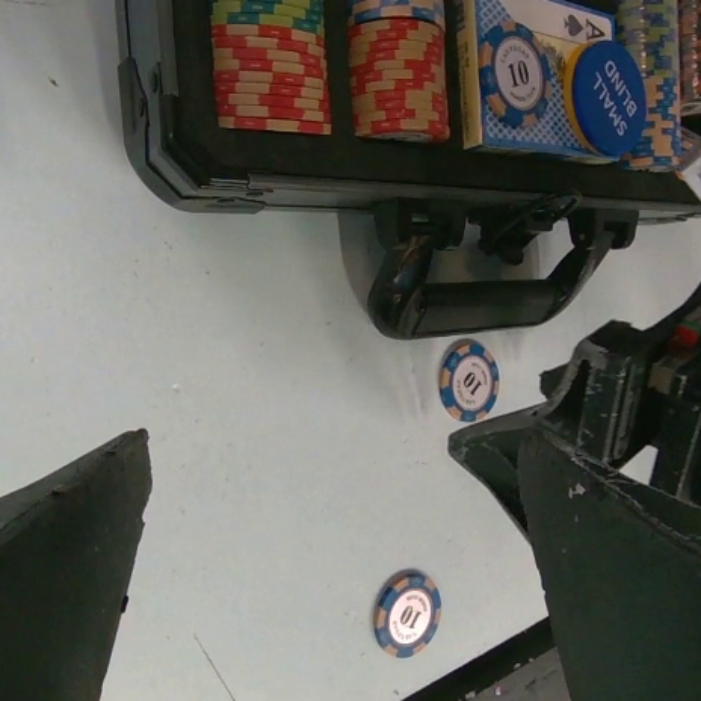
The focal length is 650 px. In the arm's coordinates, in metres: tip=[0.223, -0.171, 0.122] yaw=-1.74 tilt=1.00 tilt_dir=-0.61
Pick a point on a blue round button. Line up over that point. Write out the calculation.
Blue round button: at (603, 71)
Going straight down, the gripper lands at: (165, 414)
Error right in the picture ≈ 0.169 m
Error up in the picture ≈ 0.145 m
Picture right, in the arm's axes = (cos(yaw), sin(yaw)) = (cos(-1.74), sin(-1.74)) = (-0.168, -0.986)
Picture up, in the arm's axes = (-sin(yaw), cos(yaw)) = (0.986, -0.168)
Move = error right · picture right + error up · picture up = 0.169 · (-0.168, -0.986) + 0.145 · (0.986, -0.168) = (0.115, -0.191) m
Target = tip + move = (0.223, -0.171) + (0.115, -0.191) = (0.338, -0.362) m
Length of the move = √(0.115² + (-0.191)²) = 0.223 m
Lined up to begin with (within 0.02 m)? 0.223 ≥ 0.02, so no
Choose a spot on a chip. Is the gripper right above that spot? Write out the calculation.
Chip: at (407, 605)
Going straight down, the gripper lands at: (165, 414)
Error right in the picture ≈ 0.119 m
Error up in the picture ≈ -0.097 m
Picture right, in the arm's axes = (cos(yaw), sin(yaw)) = (cos(-1.74), sin(-1.74)) = (-0.168, -0.986)
Picture up, in the arm's axes = (-sin(yaw), cos(yaw)) = (0.986, -0.168)
Move = error right · picture right + error up · picture up = 0.119 · (-0.168, -0.986) + (-0.097) · (0.986, -0.168) = (-0.116, -0.101) m
Target = tip + move = (0.223, -0.171) + (-0.116, -0.101) = (0.107, -0.272) m
Length of the move = √((-0.116)² + (-0.101)²) = 0.154 m
Lined up (within 0.02 m)? 0.154 ≥ 0.02, so no
